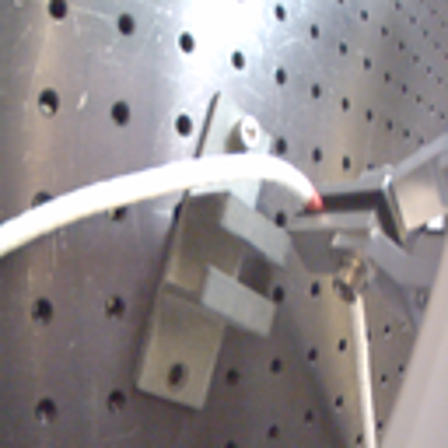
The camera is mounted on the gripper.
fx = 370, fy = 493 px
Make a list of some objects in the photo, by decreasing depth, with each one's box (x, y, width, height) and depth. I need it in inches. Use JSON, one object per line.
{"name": "metal screw", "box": [238, 116, 24, 34], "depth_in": 5.5}
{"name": "gray metal bracket", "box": [136, 94, 154, 316], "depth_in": 4.0}

